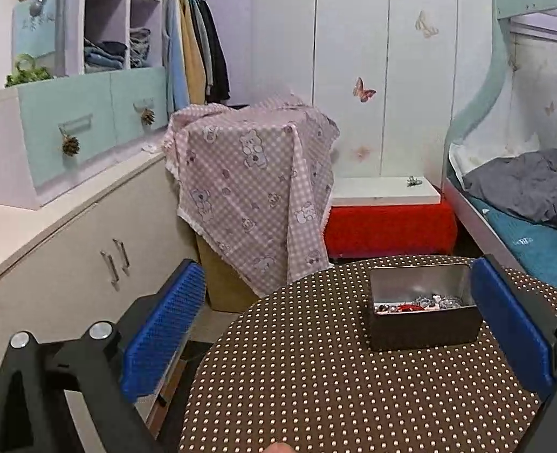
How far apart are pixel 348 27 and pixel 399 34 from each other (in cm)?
28.0

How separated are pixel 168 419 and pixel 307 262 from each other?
0.778 m

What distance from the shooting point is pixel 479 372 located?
0.317m

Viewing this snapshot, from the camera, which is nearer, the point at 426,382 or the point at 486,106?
the point at 426,382

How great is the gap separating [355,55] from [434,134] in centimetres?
63.5

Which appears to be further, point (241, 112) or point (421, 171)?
point (421, 171)

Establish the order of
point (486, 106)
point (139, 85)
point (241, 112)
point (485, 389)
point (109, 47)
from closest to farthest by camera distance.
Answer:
point (485, 389) < point (109, 47) < point (139, 85) < point (241, 112) < point (486, 106)

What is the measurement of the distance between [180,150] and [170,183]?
0.400 ft

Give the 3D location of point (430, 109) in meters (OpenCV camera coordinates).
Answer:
(0.829, -0.628, 1.611)

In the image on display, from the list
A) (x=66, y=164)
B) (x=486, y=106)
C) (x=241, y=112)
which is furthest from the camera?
(x=486, y=106)

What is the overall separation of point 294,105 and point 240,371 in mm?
1384

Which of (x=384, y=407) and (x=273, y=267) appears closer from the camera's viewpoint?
(x=384, y=407)

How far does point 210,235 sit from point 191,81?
0.628m

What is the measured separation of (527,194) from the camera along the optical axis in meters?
1.152

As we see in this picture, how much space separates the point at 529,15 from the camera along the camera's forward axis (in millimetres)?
1181

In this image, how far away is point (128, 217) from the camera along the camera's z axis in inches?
35.38

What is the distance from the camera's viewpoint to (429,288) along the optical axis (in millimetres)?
435

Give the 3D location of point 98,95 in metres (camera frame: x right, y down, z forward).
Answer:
(-0.543, -0.345, 0.820)

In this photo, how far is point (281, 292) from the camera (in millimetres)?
508

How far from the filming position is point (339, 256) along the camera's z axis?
1690 mm

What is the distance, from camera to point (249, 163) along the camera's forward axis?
1.133 metres

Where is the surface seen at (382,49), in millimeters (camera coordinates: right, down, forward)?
(529, -922, 1506)

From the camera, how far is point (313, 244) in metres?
1.144
